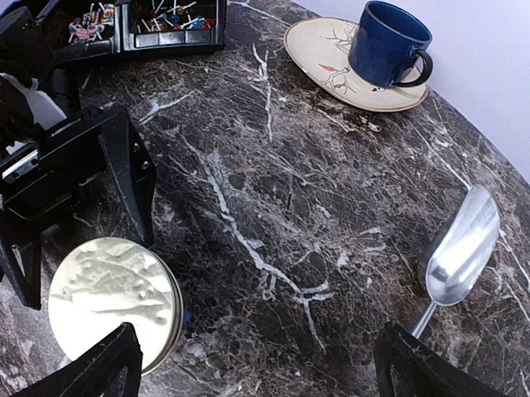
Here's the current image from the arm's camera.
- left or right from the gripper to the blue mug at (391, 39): right
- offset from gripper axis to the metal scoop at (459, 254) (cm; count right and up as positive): [+17, -4]
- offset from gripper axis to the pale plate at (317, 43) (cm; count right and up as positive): [+8, +13]
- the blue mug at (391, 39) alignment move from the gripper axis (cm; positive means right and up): [+14, +14]
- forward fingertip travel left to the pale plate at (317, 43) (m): 0.34
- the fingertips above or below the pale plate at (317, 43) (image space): below
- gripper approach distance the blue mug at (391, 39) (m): 0.24
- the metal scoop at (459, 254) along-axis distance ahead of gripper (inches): 4
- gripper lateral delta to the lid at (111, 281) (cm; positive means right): -8
